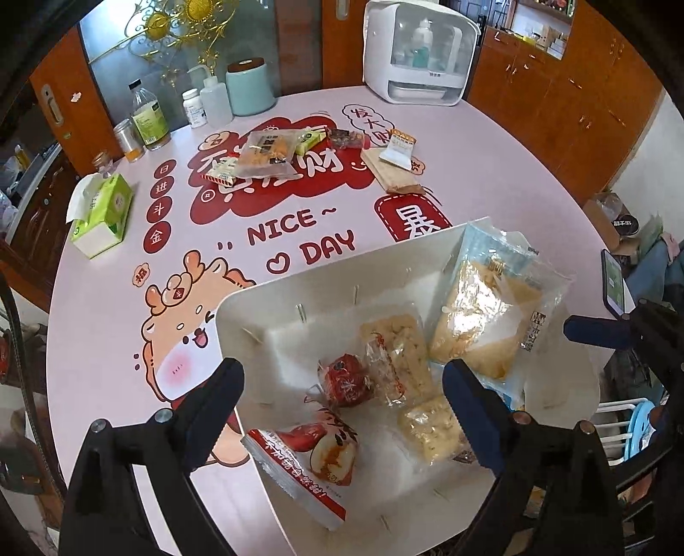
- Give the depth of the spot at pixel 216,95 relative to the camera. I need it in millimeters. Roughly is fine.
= 417
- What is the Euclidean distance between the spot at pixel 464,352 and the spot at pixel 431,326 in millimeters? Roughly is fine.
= 55
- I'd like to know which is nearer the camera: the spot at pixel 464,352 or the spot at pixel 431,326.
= spot at pixel 464,352
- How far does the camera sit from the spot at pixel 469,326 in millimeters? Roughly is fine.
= 229
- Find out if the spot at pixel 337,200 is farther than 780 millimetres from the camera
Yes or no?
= no
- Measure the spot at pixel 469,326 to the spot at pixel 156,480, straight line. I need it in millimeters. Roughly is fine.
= 254
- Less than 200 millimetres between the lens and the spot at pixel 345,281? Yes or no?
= no
